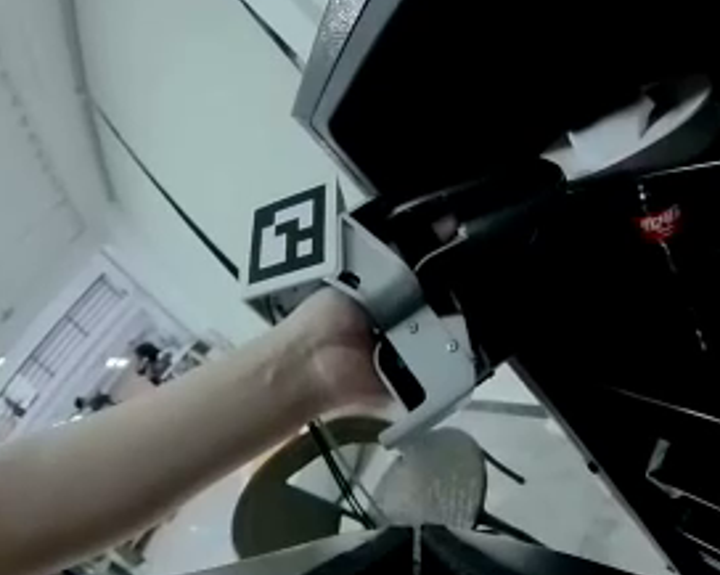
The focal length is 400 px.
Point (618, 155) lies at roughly 19.6 cm from the camera.
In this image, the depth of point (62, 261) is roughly 378.6 cm.
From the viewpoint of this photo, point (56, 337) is 408.7 cm away.
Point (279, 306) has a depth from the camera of 21.8 cm.
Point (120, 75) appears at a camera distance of 165.8 cm.
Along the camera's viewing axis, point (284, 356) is 20.6 cm out.
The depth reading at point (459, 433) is 89.9 cm.
